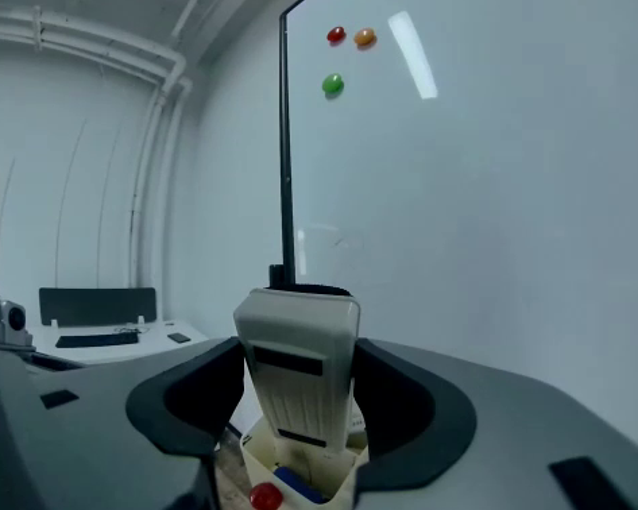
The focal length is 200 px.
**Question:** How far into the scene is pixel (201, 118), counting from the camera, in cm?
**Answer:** It's roughly 155.1 cm from the lens.

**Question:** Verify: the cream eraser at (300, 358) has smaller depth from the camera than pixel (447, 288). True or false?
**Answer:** True.

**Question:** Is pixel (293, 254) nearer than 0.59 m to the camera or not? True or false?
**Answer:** True.

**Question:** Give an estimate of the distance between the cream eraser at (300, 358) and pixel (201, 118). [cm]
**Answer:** Approximately 230.6 cm.

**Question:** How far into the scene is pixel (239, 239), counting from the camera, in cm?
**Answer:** Estimated at 97.7 cm.

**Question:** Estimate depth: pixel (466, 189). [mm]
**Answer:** Close to 141 mm.

